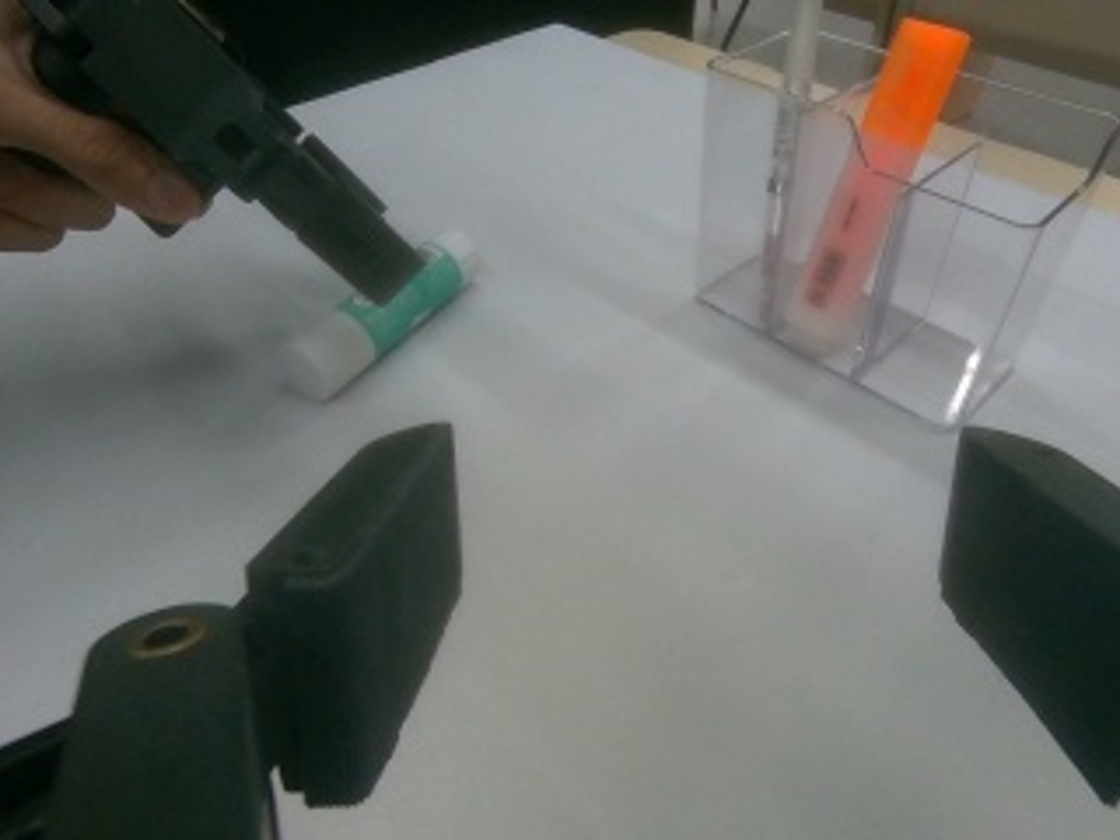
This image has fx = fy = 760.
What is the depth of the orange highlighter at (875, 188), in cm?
25.3
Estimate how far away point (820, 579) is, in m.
0.236
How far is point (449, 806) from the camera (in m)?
0.188
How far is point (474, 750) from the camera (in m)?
0.198
